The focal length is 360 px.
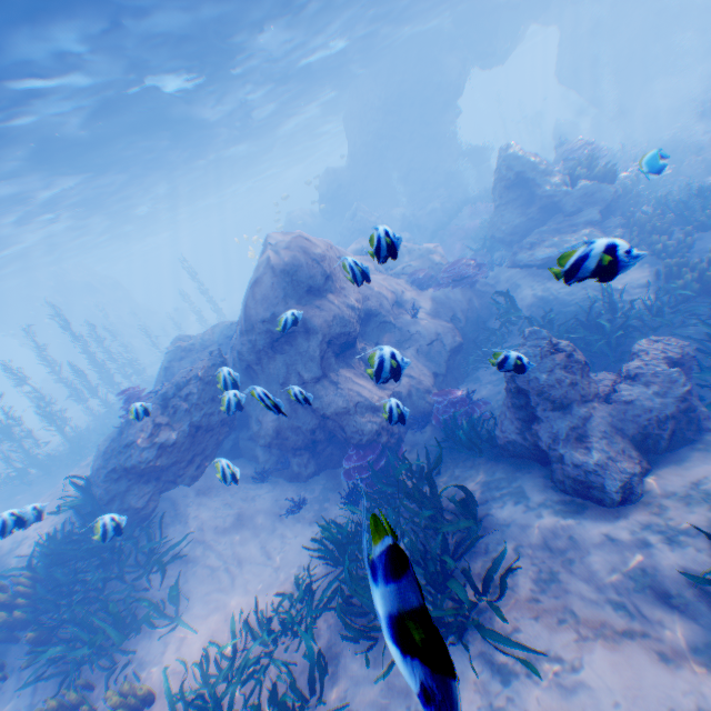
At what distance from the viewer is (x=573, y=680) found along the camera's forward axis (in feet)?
12.4

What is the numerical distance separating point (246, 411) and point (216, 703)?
21.2 ft

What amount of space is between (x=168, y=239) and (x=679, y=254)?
66.5 meters

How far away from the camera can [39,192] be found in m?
18.6

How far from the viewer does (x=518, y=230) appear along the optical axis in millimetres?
13938

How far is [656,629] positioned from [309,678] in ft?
14.9

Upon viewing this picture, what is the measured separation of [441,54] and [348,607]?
32.7 metres

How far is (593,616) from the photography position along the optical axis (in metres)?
4.19

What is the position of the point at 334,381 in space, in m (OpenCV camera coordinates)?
(-0.51, 0.64, 8.75)

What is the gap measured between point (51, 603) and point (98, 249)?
42870 millimetres

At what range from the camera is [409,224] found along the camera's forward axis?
1066 inches

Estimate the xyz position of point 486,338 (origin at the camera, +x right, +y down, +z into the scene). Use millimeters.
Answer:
(4036, -532, 10992)

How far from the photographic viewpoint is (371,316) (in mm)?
10812

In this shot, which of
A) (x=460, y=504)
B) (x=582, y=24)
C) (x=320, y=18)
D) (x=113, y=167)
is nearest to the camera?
(x=460, y=504)

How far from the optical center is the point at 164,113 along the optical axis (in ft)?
56.1

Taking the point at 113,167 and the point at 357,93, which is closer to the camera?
the point at 113,167

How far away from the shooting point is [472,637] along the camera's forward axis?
4.59 m

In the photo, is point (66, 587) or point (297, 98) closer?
point (66, 587)

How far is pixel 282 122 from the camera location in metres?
28.0

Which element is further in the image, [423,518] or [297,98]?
[297,98]

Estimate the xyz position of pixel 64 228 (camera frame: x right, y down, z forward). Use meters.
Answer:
(-21.67, -9.49, 26.52)

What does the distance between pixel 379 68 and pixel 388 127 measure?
372 centimetres

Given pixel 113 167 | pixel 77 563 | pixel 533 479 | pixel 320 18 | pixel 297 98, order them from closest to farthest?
pixel 533 479
pixel 77 563
pixel 320 18
pixel 113 167
pixel 297 98
